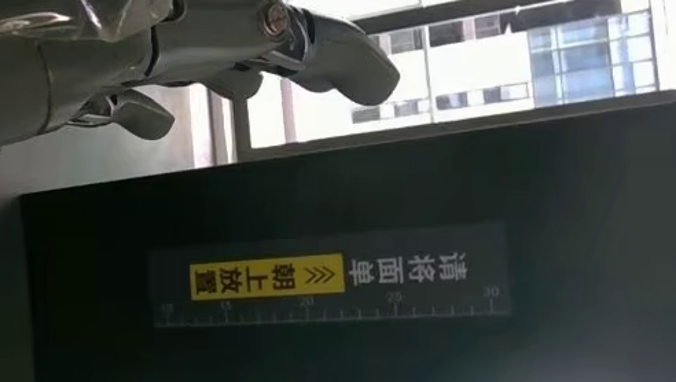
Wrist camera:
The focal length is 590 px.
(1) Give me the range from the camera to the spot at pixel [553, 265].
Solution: 301 millimeters
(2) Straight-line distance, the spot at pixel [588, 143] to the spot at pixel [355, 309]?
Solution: 138 millimeters
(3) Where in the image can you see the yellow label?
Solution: [268, 279]
